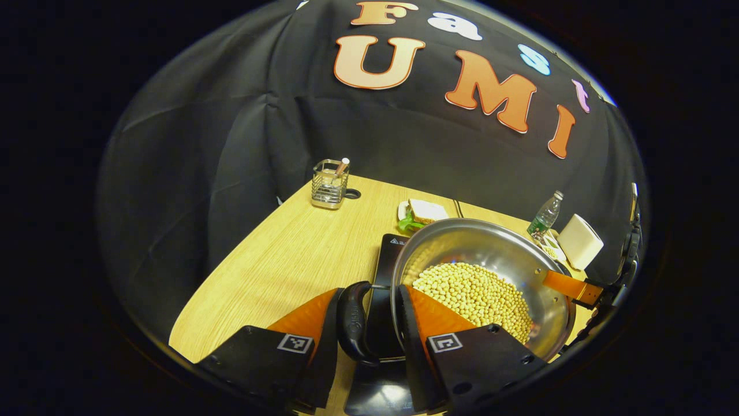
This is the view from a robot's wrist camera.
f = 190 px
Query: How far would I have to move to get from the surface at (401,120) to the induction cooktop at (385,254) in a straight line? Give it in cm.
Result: 53.3
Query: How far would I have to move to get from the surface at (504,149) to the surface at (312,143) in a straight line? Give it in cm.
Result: 75.7
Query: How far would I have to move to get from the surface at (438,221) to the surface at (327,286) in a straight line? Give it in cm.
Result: 18.8
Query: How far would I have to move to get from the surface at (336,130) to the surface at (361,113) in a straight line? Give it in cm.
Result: 12.3
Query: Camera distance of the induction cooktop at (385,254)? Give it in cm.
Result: 28.8
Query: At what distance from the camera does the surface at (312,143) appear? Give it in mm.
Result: 677
